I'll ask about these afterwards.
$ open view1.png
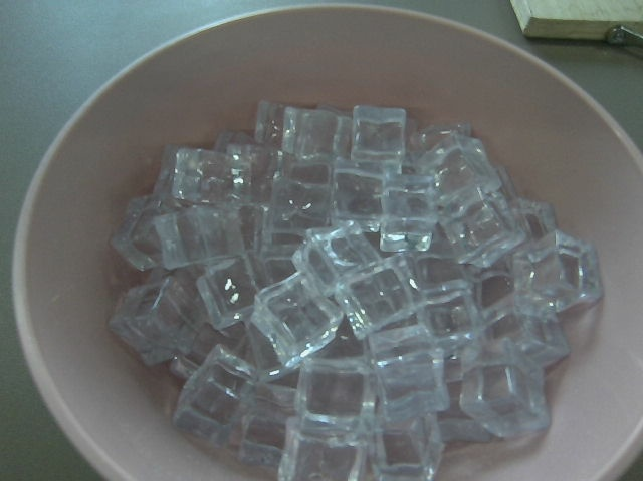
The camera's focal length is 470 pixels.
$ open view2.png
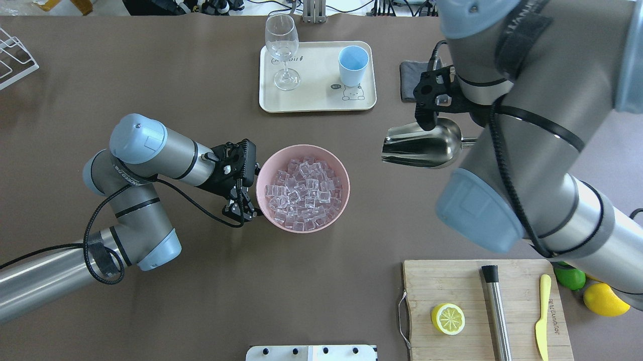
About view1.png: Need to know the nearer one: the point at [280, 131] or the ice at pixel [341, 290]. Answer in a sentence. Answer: Between the point at [280, 131] and the ice at pixel [341, 290], the one that comes first in depth is the ice at pixel [341, 290].
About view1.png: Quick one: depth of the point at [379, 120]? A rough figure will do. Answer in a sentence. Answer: The distance from the camera to the point at [379, 120] is 0.22 m.
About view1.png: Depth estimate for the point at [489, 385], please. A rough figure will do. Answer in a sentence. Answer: The point at [489, 385] sits 0.17 m from the camera.
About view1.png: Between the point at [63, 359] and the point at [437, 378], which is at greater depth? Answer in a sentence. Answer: Between the point at [437, 378] and the point at [63, 359], the one that lies farther from the camera is the point at [437, 378].
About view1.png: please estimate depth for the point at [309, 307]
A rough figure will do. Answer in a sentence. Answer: The distance between the camera and the point at [309, 307] comes out to 0.19 m.
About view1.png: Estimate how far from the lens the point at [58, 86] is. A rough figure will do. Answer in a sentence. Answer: Looking through the camera, the point at [58, 86] is about 0.31 m away.
